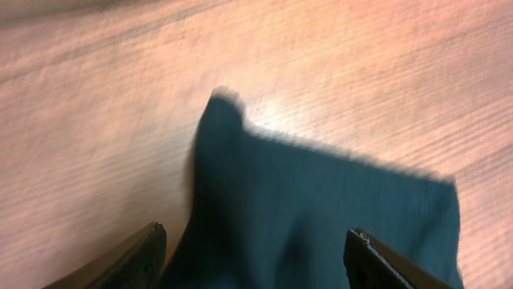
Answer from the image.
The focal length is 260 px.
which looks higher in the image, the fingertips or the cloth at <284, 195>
the cloth at <284, 195>

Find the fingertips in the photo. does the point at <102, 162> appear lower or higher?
higher

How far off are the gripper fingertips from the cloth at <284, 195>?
1.9 inches

